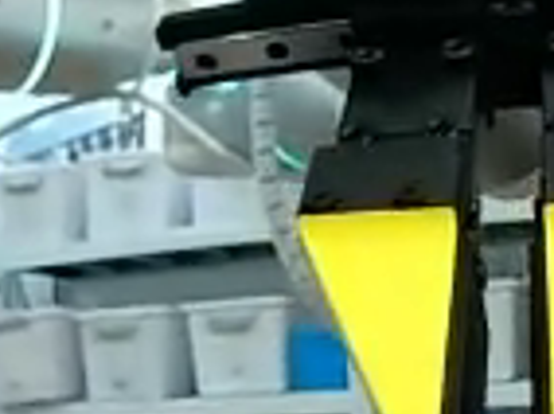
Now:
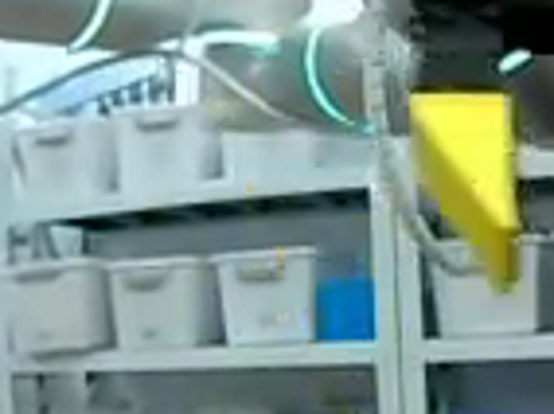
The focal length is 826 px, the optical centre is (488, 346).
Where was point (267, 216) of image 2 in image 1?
[237, 264]
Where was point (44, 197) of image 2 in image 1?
[14, 244]
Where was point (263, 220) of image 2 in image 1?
[233, 268]
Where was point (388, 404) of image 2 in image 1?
out of view
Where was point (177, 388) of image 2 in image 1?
out of view
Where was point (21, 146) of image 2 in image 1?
out of view
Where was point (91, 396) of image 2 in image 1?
out of view
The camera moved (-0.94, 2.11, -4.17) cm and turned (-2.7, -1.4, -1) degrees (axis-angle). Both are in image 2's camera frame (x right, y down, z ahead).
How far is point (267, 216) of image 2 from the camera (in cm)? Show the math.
Match in image 1: (237, 264)
Lens distortion: too large to triangulate
Estimated depth ≈ 242.5 cm
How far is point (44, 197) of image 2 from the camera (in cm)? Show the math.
Match in image 1: (14, 244)
Lens distortion: too large to triangulate
Estimated depth ≈ 206.0 cm
